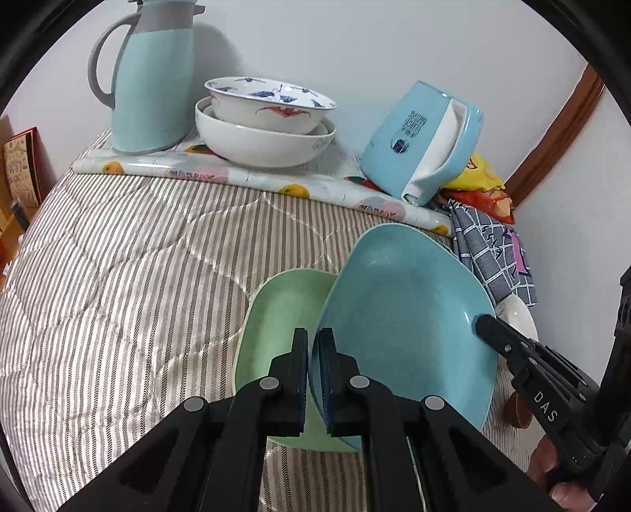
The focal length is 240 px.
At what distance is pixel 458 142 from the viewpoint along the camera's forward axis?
231 mm

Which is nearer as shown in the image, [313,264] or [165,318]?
[165,318]

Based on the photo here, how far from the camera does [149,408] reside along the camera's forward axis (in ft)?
0.436

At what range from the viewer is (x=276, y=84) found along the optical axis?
30.6 centimetres

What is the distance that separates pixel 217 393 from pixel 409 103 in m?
0.428

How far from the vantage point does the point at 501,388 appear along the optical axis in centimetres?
25.3

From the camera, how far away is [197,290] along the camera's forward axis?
0.199 metres

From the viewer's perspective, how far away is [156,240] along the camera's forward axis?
206mm

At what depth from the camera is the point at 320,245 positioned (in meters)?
0.273

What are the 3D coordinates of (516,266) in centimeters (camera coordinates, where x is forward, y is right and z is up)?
(36.5, 42.0, 1.5)

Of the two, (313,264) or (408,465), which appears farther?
(313,264)

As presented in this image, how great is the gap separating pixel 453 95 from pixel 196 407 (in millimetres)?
405

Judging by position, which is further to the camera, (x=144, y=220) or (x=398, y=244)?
(x=144, y=220)

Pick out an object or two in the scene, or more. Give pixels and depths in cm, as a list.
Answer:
- green plate (284, 315): 19.7 cm

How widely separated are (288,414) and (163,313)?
162 mm

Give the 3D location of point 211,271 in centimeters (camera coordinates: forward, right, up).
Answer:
(21.2, -9.3, 0.2)

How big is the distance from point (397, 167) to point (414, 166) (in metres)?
0.027

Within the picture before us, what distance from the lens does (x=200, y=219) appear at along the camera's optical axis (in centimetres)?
23.7
